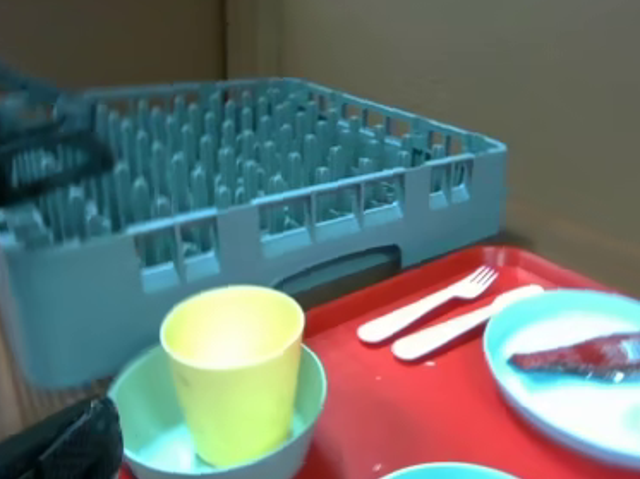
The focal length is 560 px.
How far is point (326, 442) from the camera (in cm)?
33.9
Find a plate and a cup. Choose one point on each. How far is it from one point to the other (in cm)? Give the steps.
Plate: at (596, 416), depth ≈ 36.3 cm
Cup: at (230, 330), depth ≈ 32.6 cm
Difference in the image plane ≈ 23.8 cm
Depth difference = 36.3 - 32.6 = 3.7 cm
Straight-line distance = √(difference in the image plane² + depth difference²) = √(23.8² + 3.7²) = 24.1 cm
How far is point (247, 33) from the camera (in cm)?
102.6
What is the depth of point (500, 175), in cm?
60.8
